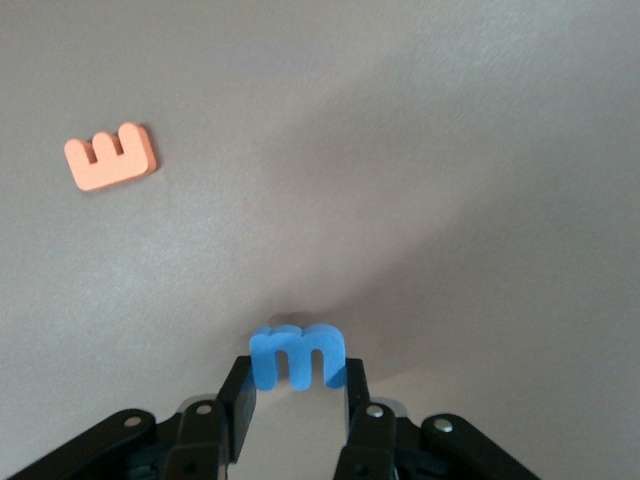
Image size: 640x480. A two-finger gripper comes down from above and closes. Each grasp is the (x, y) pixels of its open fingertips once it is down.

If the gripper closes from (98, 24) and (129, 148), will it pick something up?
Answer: No

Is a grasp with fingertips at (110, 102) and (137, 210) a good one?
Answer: Yes

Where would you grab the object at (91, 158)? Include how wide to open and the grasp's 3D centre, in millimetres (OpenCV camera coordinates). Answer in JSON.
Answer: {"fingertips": [[98, 107], [131, 210]], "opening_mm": 43, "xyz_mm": [-86, -35, 158]}

